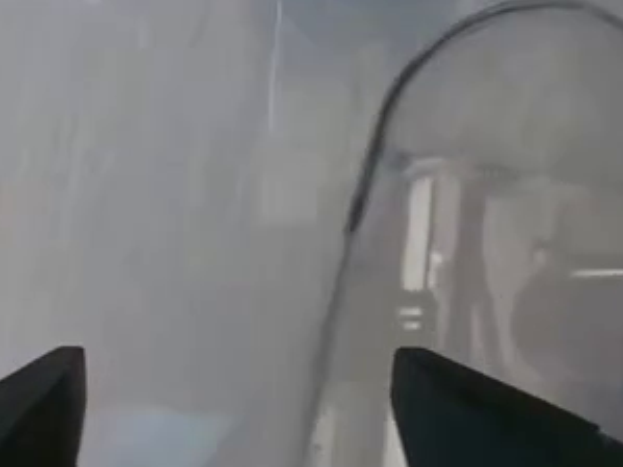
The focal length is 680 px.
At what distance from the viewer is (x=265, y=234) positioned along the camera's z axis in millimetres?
237

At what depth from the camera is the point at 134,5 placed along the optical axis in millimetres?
237

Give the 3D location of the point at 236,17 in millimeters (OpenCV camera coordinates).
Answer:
(-27, -76, 238)

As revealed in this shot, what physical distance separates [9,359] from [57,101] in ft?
0.317

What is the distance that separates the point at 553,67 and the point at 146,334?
0.540 feet

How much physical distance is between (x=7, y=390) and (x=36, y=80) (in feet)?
0.601

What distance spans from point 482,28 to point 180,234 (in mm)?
124

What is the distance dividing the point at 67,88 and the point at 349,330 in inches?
5.20

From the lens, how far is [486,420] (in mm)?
83

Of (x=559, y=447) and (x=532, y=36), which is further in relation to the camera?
(x=532, y=36)

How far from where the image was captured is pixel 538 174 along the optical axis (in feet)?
0.795

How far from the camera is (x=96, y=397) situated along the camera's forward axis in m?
0.233

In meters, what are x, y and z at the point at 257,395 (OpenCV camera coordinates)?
(-0.020, 0.057, 0.236)

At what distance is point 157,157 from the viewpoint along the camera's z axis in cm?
23.6

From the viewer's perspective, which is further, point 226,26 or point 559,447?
point 226,26

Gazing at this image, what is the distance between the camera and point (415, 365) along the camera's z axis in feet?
0.340

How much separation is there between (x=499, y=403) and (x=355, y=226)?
15.3 cm

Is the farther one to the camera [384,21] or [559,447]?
[384,21]

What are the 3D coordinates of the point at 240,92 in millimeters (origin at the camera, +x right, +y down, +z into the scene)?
(-26, -49, 238)

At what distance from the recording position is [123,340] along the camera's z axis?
0.768ft

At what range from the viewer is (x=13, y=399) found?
0.254ft
